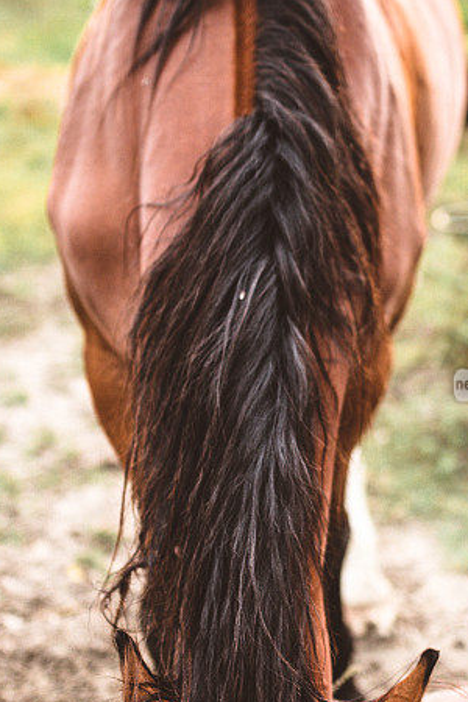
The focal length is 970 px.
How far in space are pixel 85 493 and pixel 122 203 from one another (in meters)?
1.70

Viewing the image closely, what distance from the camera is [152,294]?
1270 mm

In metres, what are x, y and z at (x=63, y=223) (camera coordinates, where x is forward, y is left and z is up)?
(1.77, 0.31, 0.23)

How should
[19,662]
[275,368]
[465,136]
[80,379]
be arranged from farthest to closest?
1. [465,136]
2. [80,379]
3. [19,662]
4. [275,368]

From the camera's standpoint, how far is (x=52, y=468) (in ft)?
10.8

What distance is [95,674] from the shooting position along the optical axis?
236cm

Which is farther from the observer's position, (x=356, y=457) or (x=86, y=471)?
(x=86, y=471)

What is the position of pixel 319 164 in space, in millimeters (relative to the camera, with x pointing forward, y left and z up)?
(1311, -115, 251)

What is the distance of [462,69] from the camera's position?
342cm

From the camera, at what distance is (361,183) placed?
4.54ft

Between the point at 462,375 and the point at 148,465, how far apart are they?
8.29 feet

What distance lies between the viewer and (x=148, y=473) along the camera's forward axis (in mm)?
1196

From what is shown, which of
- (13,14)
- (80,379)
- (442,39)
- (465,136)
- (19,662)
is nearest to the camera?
(19,662)

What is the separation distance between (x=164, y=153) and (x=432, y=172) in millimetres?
1603

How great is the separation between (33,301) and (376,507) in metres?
2.20

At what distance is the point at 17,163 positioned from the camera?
7.11 m

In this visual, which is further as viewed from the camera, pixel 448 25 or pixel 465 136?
pixel 465 136

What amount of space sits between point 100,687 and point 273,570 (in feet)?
4.76

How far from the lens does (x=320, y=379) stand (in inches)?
48.0

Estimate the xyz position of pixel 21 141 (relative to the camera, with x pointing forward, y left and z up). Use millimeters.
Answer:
(7822, 1679, 1656)

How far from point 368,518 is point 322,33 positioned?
1750 mm

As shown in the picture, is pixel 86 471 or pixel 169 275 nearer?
pixel 169 275

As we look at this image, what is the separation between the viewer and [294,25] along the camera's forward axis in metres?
1.45
